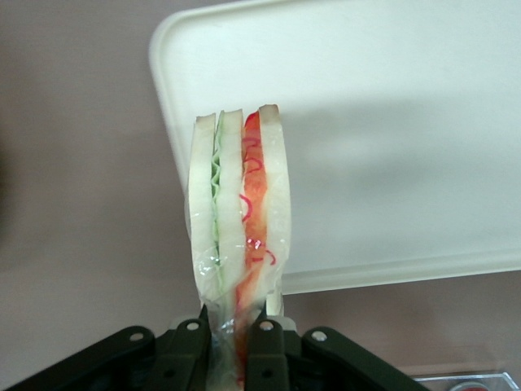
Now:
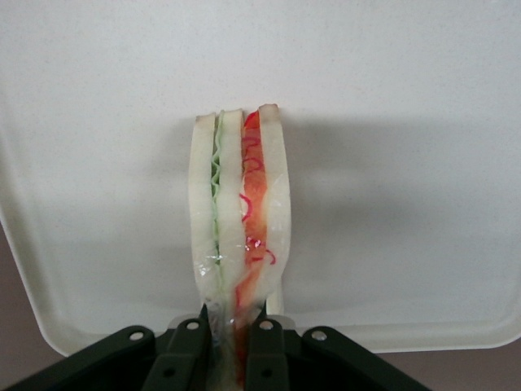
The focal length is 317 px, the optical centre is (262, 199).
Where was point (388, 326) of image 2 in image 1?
[473, 254]
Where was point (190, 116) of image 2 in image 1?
[323, 105]
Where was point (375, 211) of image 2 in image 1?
[462, 162]
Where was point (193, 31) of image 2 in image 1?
[327, 43]
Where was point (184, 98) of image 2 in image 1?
[319, 92]
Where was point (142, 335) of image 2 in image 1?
on the gripper
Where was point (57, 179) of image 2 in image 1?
hidden
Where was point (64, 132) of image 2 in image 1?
hidden
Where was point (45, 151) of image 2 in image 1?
hidden
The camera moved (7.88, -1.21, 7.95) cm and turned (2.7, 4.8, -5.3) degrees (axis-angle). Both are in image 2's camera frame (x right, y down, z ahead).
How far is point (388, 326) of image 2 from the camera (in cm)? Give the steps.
Same point in image 1: (473, 254)
Lens distortion: small
With the camera's turn undone = (473, 254) rotated by (-2.7, -4.8, 5.3) degrees = (432, 284)
Parallax in x = 432 − 388 = 44 px
Pixels from centre = 432 − 262 = 170 px
Depth = (focal length × move right − pixels from centre × move ahead) / parallax = (317 × 7.88 − 170 × 7.95) / 44 = (2497.96 − 1351.5) / 44 = 1146.46 / 44 = 26.1 cm
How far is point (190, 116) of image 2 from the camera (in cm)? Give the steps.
Same point in image 1: (323, 105)
Lens distortion: small
With the camera's turn undone = (323, 105) rotated by (-2.7, -4.8, 5.3) degrees = (303, 127)
Parallax in x = 303 − 190 = 113 px
Pixels from centre = 303 − 262 = 41 px
Depth = (focal length × move right − pixels from centre × move ahead) / parallax = (317 × 7.88 − 41 × 7.95) / 113 = (2497.96 − 325.95) / 113 = 2172.01 / 113 = 19.2 cm
